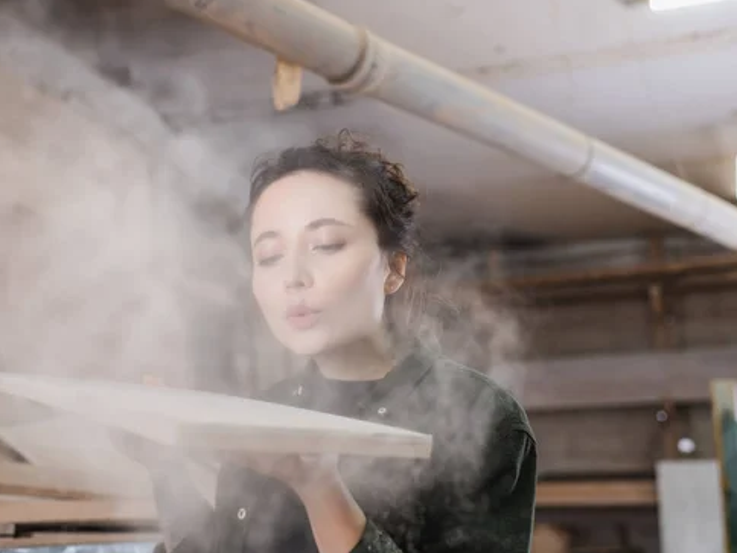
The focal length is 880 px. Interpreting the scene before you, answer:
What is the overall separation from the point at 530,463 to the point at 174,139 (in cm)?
223

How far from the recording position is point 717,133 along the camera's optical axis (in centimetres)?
495

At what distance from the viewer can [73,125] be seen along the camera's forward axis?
2.90 metres

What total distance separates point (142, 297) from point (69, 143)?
2.65 ft

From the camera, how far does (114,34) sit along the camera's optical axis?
11.6ft

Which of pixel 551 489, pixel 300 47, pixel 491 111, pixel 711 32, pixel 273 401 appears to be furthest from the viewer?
pixel 551 489

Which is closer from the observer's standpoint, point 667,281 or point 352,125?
point 352,125

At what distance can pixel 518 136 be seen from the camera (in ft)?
9.54

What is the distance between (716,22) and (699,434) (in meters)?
3.88

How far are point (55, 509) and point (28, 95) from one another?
1.38 m

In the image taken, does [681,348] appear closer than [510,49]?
No

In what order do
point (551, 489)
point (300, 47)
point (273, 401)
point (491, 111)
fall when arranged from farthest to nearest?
point (551, 489) > point (491, 111) > point (300, 47) > point (273, 401)

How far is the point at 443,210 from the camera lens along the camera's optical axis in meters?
5.32

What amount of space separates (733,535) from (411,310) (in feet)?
10.1

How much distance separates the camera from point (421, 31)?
3.76 metres

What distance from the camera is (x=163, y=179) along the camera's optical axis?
232cm

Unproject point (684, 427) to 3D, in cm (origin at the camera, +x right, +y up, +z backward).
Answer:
(241, -115, -674)

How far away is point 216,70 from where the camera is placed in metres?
3.97

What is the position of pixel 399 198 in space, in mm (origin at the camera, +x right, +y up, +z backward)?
(44, 111, -1246)

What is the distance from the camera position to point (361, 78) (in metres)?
2.45

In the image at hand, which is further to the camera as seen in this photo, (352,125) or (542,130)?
(352,125)

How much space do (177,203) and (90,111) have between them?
3.48 ft

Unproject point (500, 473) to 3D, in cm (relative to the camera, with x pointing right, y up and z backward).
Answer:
(16, -24, -109)
